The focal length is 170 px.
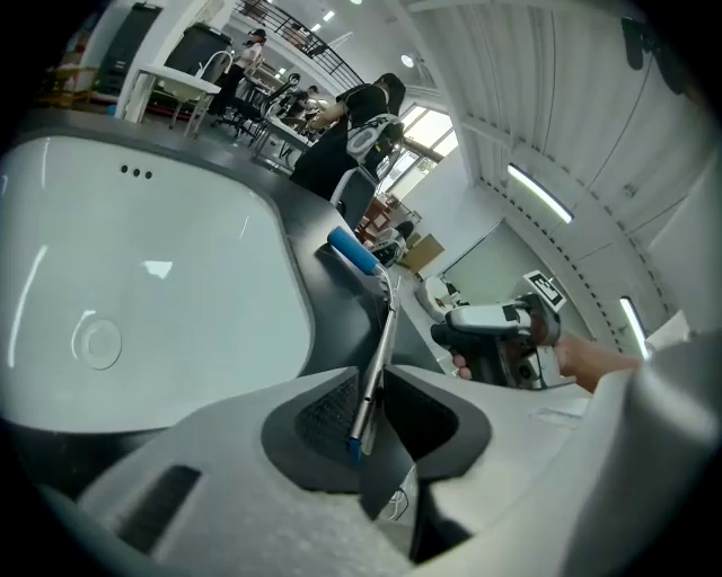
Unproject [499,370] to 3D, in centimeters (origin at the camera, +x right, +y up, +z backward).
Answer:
(14.8, -9.5, -15.0)

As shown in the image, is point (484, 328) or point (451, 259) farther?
point (451, 259)

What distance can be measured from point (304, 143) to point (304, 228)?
1767mm

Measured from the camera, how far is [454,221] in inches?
154.41

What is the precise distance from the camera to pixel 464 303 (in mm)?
3483

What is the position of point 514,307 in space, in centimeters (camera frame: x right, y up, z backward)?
(17.0, -2.5, -15.8)

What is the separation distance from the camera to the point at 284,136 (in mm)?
1185

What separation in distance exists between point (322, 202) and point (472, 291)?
14.462 ft

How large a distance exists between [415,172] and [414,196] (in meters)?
1.105

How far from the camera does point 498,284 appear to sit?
11.362 ft

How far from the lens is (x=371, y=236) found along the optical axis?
2.978 meters

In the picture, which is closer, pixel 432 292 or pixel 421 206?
pixel 432 292

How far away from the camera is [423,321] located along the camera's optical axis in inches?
105.67

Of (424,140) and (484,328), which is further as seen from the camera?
(424,140)

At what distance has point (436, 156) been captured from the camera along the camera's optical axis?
4317 mm

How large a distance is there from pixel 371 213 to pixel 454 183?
2.980 meters

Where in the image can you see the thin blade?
(377,360)

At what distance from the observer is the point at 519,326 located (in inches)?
5.71
